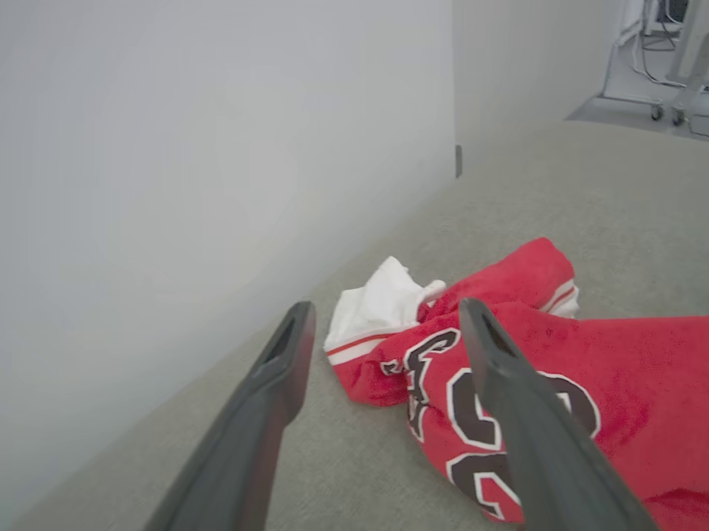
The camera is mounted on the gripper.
what is distance of the spot at pixel (0, 459) to the camera
Use m. A rough figure will do. Tell me briefly. Answer: Approximately 0.37m.
What depth would a depth sensor at the camera report for the spot at pixel (705, 257) in m? A rough figure will do. Tell me briefly. Answer: 0.29m from the camera.
Could you estimate how far the spot at pixel (111, 402) is from the camera in m? A rough figure will do. Answer in a sentence. Answer: It's about 0.42m away.
